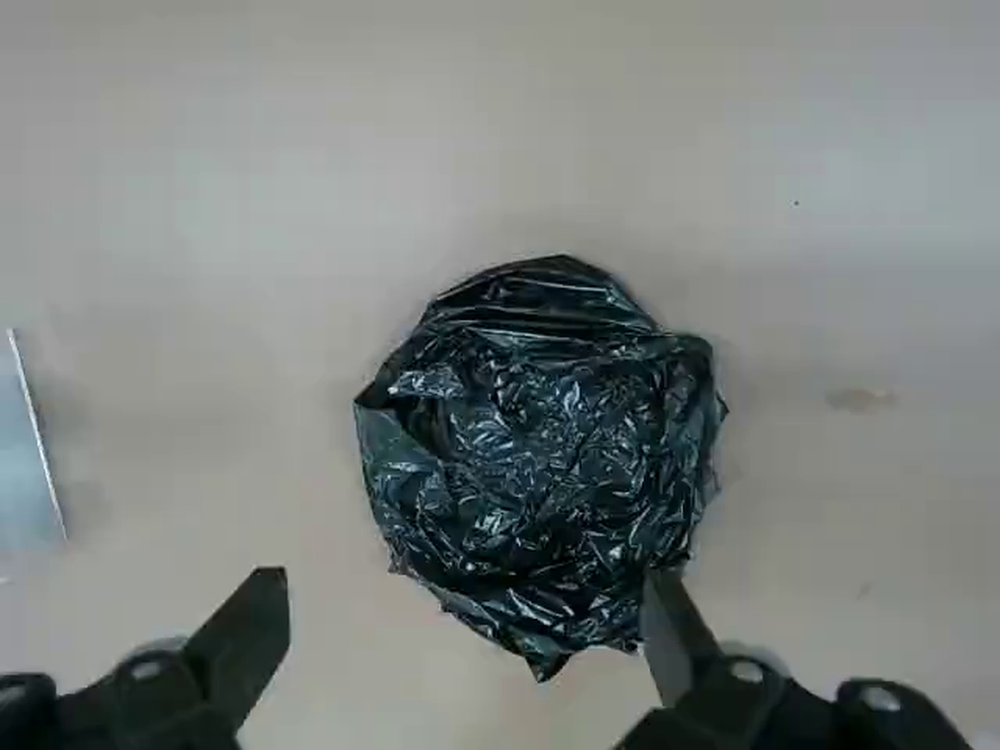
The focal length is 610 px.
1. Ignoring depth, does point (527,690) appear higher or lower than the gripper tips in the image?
lower
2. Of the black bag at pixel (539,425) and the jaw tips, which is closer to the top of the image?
the black bag at pixel (539,425)
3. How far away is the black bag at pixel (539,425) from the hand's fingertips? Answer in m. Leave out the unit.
0.415
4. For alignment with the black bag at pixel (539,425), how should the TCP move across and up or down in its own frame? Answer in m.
0.036 right; 0.041 down
